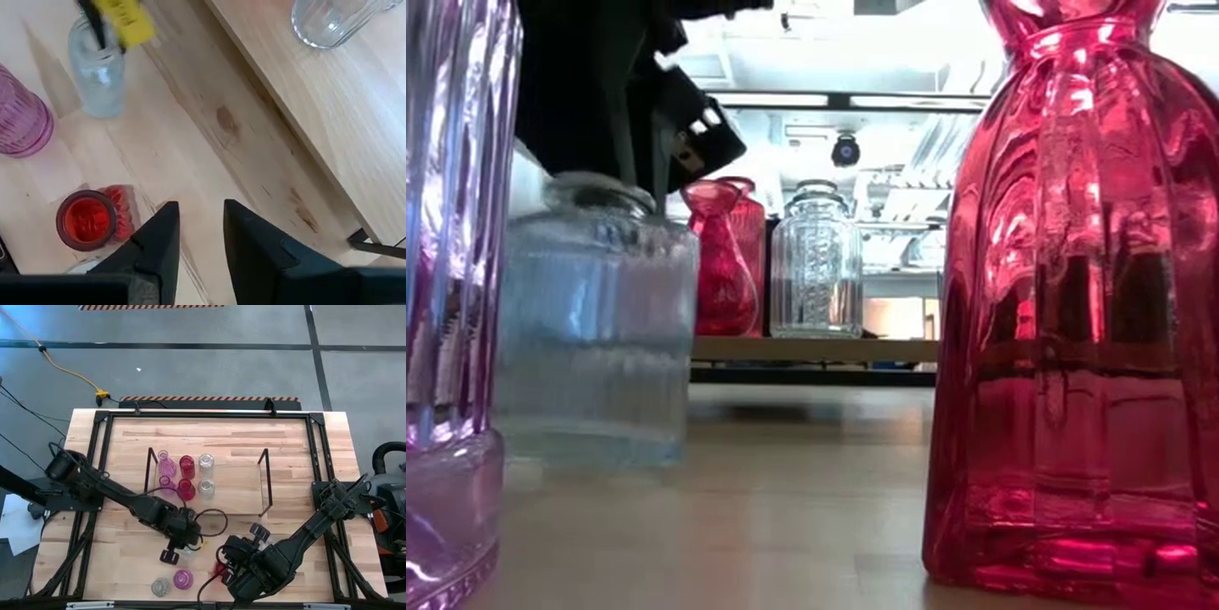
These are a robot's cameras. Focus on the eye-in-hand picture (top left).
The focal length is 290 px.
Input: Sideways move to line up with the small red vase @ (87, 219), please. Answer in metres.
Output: 0.065 to the left
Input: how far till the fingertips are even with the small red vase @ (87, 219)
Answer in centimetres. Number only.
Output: 6.4
